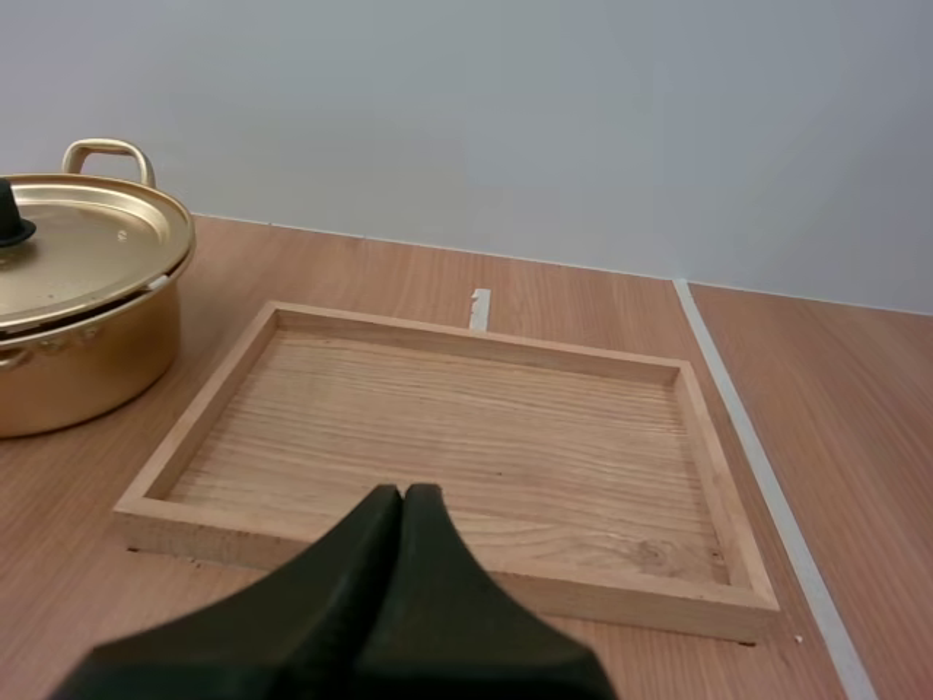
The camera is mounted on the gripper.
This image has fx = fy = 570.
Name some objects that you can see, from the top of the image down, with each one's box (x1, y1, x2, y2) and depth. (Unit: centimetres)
1. gold metal pot: [0, 139, 194, 438], 26.5 cm
2. wooden tray: [115, 303, 777, 640], 27.6 cm

